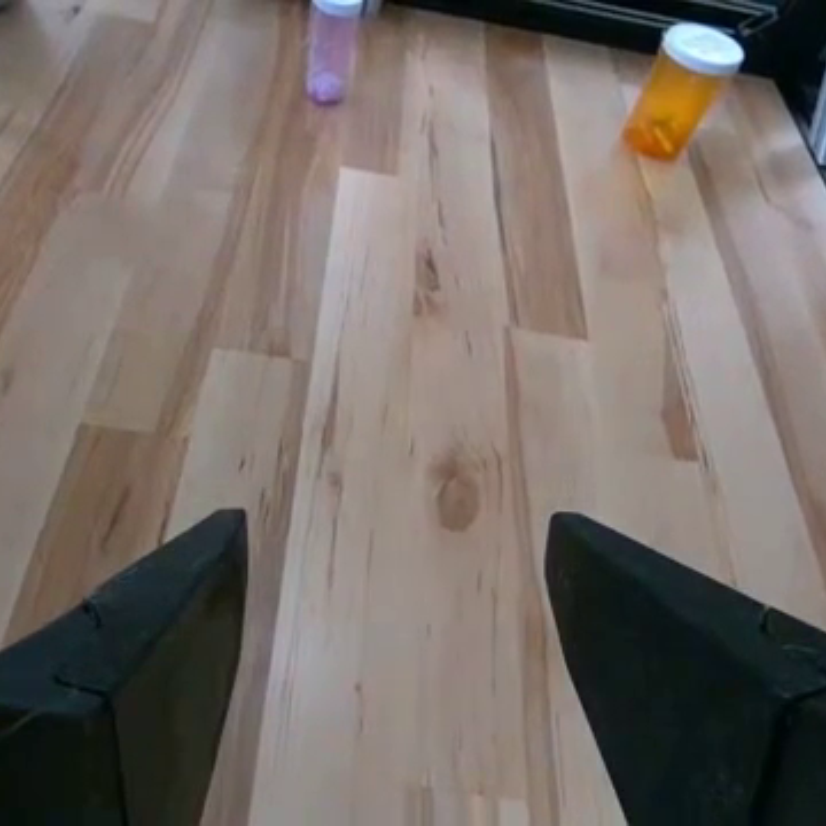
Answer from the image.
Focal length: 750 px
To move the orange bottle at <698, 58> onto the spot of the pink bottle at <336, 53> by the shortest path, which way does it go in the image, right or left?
left
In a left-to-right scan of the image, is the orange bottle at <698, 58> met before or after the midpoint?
after
